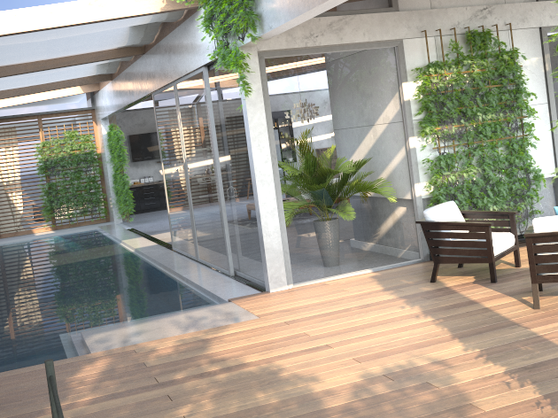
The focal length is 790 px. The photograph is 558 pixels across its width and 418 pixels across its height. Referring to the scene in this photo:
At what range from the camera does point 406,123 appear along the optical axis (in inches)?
363

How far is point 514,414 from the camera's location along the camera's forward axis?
4410 millimetres

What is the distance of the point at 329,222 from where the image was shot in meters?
8.97

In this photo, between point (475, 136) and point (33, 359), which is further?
point (475, 136)

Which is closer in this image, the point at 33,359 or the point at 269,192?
the point at 33,359

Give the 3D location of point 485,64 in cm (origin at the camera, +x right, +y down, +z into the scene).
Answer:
(247, -173, 926)

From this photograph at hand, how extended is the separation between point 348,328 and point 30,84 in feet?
38.1

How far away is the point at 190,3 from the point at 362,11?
197 centimetres

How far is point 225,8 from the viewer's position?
7.90 metres

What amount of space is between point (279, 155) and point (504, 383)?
4400mm

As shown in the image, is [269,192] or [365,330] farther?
[269,192]

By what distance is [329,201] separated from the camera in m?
8.96

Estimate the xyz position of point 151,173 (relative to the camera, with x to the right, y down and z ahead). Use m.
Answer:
(-3.79, -1.08, 23.47)

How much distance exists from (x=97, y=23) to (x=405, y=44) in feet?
13.1

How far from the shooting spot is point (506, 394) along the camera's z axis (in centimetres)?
473

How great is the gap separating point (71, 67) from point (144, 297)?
6.18 metres

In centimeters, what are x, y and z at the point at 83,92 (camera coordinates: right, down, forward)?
(-491, -293, 1972)

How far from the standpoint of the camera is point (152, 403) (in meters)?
5.45

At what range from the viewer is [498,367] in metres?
5.22

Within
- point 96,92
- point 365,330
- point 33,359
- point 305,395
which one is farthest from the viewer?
point 96,92

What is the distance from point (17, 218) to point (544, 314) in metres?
16.9

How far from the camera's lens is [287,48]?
8652mm

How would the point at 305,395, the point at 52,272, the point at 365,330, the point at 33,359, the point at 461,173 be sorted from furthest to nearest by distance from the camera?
the point at 52,272 → the point at 461,173 → the point at 33,359 → the point at 365,330 → the point at 305,395
